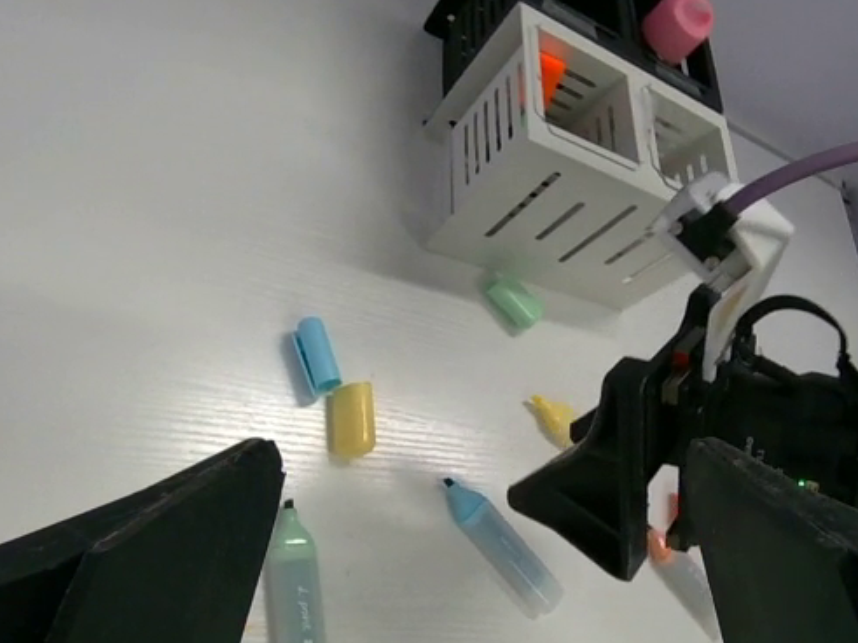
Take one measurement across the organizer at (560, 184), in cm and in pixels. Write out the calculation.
Real size ≈ 16.1 cm
Opposite edges: (513, 274), (630, 64)
Size in pixels = √((630 - 513)² + (274 - 64)²) = 240 px
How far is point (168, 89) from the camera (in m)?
0.401
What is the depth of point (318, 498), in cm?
36.9
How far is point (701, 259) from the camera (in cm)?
26.2
